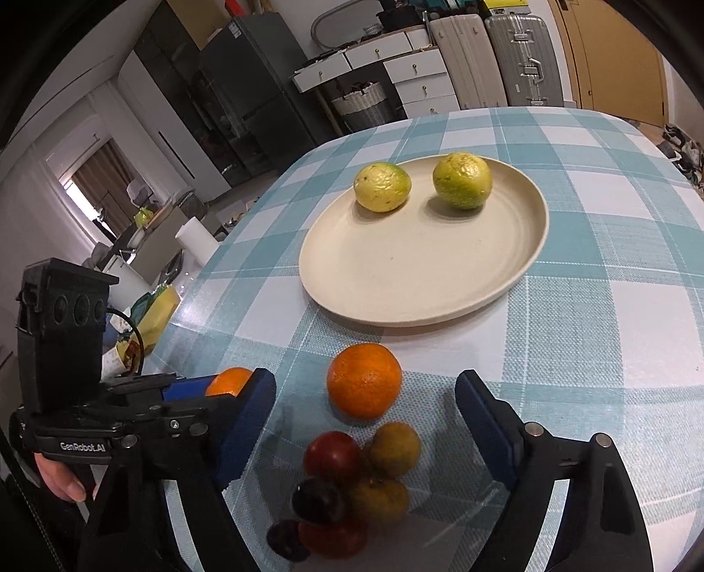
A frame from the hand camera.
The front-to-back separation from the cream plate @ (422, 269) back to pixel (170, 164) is 230.3 cm.
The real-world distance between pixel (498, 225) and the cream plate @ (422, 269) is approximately 7.5 cm.
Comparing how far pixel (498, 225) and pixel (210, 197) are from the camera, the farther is pixel (210, 197).
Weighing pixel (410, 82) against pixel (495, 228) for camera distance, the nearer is pixel (495, 228).
